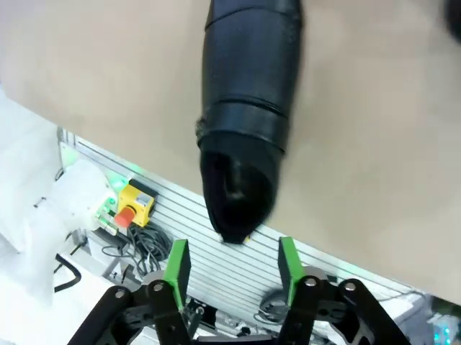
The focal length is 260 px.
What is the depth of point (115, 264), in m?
0.864
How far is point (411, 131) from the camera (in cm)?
21.9
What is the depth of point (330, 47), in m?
0.204
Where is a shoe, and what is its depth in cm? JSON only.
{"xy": [248, 107], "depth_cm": 18.2}
